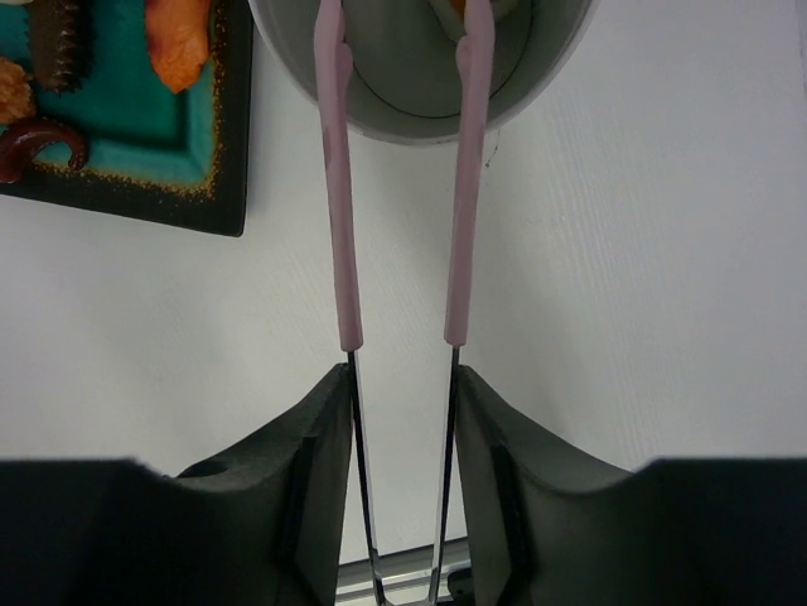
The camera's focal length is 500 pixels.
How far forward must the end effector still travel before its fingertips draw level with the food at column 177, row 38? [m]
0.197
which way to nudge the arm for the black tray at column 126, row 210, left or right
left
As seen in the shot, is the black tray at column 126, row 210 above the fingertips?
yes
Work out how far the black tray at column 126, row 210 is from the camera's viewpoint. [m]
0.311
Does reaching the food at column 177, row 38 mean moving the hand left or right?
left
